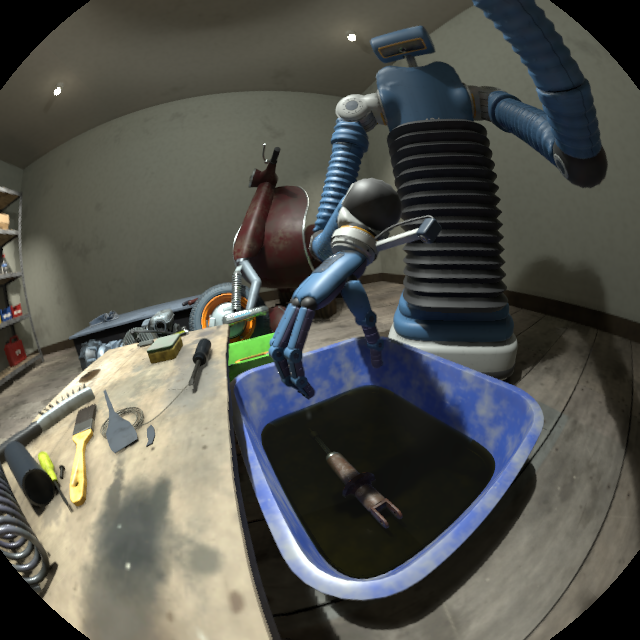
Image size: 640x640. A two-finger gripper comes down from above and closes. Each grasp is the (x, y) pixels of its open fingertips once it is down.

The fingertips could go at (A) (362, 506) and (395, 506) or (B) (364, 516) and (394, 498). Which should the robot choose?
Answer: B

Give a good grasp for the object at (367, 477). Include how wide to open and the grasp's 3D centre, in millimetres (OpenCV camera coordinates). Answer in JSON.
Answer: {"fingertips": [[368, 517], [388, 495]], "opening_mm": 51, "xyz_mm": [90, 284, 276]}

